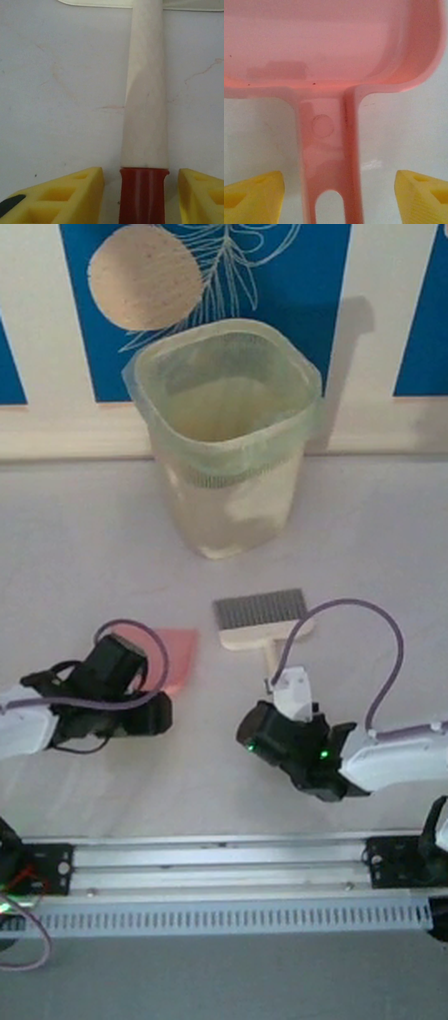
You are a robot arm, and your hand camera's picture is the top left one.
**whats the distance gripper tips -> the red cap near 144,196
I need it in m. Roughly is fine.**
approximately 0.02 m

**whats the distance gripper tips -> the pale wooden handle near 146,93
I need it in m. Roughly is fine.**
approximately 0.04 m

